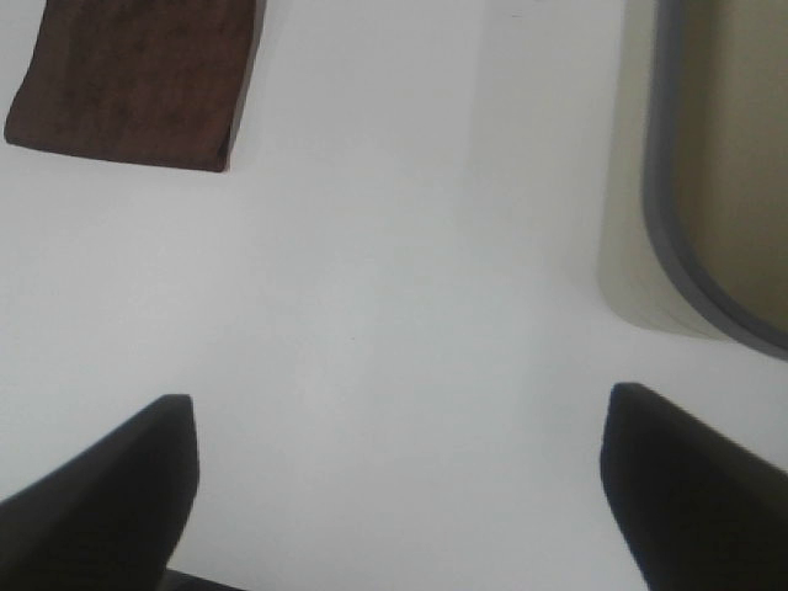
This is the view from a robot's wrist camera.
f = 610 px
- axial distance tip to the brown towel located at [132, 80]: 38 cm.
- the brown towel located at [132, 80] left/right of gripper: Left.
